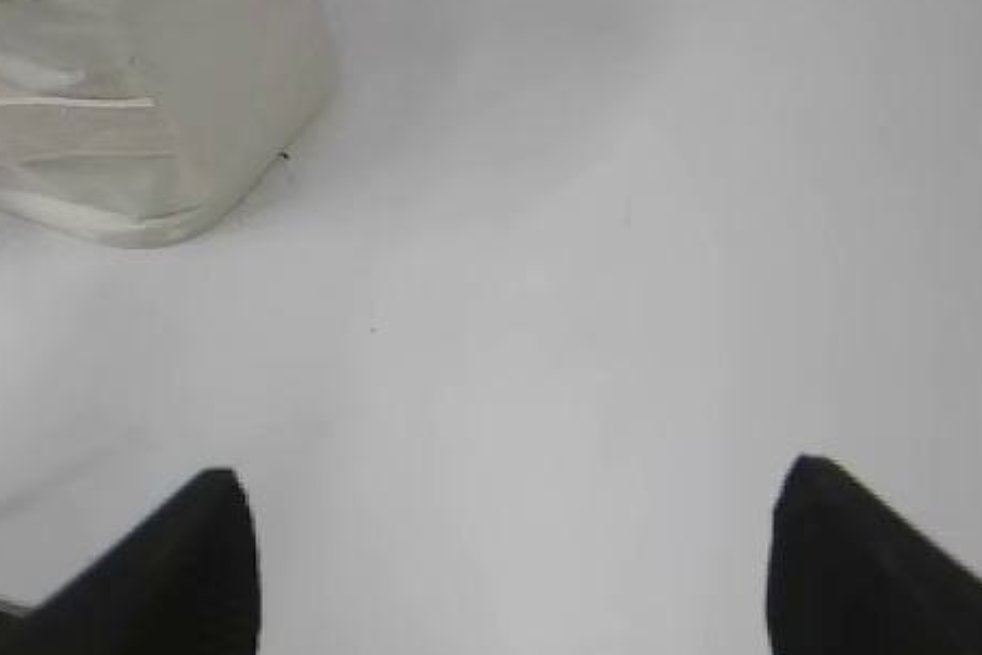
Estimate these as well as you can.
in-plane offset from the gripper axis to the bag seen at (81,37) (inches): 5 left / 1 up
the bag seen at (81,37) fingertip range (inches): 9
